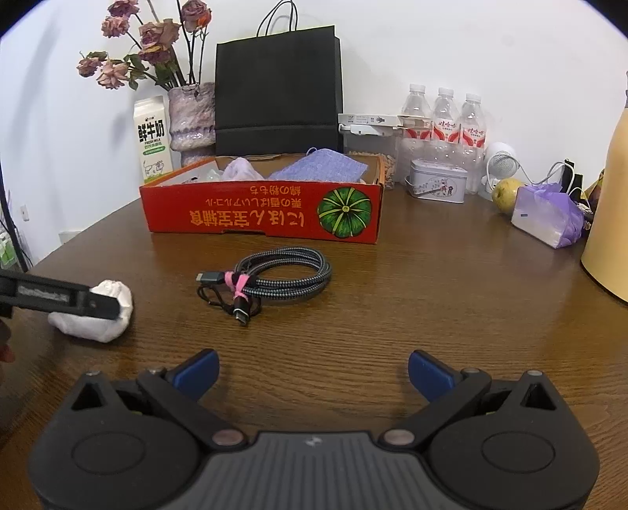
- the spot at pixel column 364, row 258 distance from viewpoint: 300 mm
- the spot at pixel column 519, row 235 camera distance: 368 mm
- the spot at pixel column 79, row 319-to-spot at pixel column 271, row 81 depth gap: 273 mm
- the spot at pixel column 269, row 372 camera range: 175 mm
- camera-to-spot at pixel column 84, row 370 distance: 164 mm
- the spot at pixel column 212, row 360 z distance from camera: 122 mm
